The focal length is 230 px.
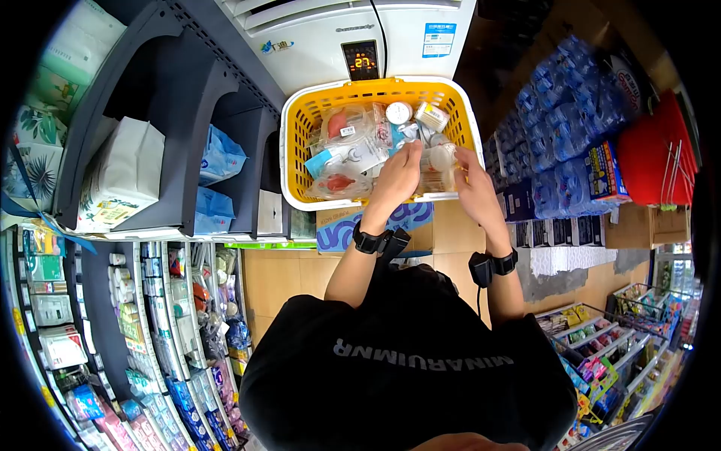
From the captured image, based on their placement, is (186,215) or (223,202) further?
(223,202)

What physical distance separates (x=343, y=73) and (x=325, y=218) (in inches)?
18.98

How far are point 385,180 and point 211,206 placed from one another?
31.2 cm

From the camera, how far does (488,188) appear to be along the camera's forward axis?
0.337 metres

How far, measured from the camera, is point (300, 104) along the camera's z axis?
50.3cm

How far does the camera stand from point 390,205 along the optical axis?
0.363 meters

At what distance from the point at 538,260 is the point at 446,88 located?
1847mm

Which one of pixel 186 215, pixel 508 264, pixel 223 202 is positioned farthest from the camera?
pixel 223 202

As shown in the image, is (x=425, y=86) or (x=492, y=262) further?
(x=425, y=86)

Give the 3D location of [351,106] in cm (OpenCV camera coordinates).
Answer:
(-1.2, -29.6, 52.8)

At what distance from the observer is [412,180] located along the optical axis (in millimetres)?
357

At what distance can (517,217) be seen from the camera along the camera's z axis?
3.426ft

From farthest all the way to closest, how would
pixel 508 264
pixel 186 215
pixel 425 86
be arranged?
pixel 425 86 → pixel 508 264 → pixel 186 215

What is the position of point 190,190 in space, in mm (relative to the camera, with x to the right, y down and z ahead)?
(-217, -45, 247)

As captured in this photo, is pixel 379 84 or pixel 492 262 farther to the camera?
pixel 379 84

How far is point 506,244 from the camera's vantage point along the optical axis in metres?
0.331

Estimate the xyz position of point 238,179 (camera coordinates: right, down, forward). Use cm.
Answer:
(-23.6, -9.0, 42.1)

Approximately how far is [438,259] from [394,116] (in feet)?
4.236

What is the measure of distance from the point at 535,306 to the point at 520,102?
161.6cm

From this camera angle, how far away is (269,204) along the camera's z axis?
560 millimetres

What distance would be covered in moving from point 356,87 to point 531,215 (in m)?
0.981

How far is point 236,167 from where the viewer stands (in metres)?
0.406

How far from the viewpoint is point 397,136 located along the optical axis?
537 millimetres
